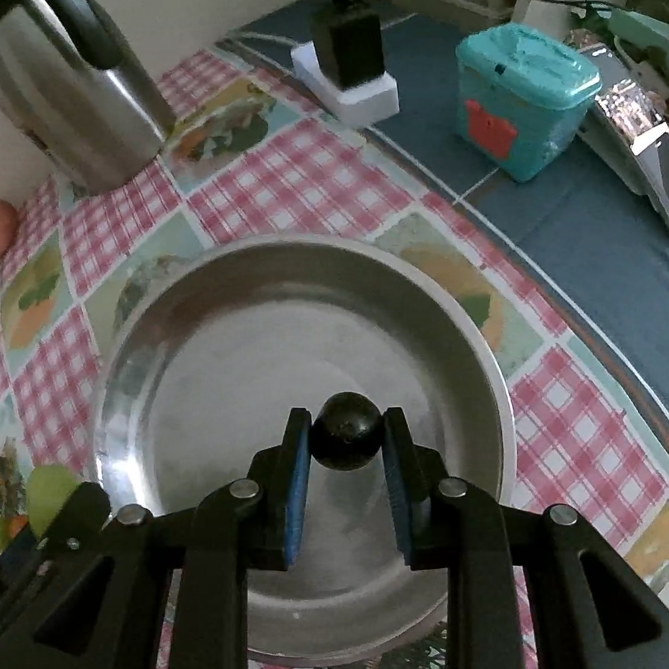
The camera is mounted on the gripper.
Query: Suppose a robot must pull the teal box near (529, 91), not push it, so it lines up with the image centre. Which side of the teal box near (529, 91) should the gripper hold, left or right?
Result: left
Query: Imagine wiping the image blank with a sideways stroke beginning at the right border. Does the teal box near (529, 91) vanish ahead of the centre point?
Result: yes
